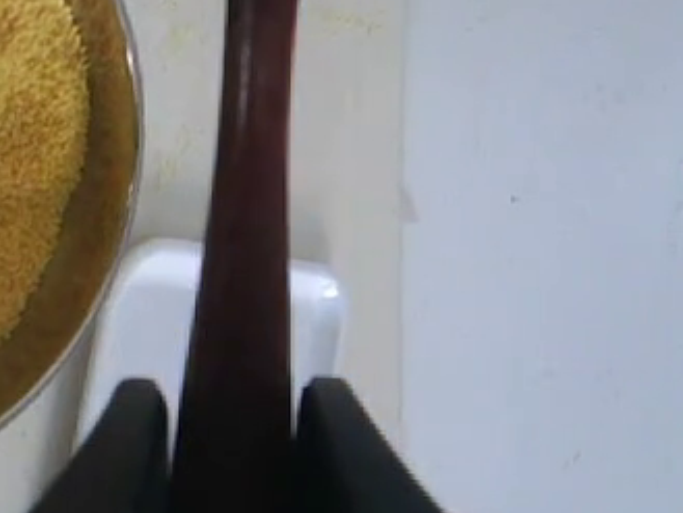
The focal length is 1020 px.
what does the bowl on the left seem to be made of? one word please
metal
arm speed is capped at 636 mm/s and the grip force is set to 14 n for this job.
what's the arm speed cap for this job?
the arm speed is capped at 636 mm/s.
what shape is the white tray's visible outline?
it looks like a rectangle with rounded corners.
distance from the tray at pixel (320, 318) to the round metal bowl at pixel (113, 214) in mm? Digits only.
256
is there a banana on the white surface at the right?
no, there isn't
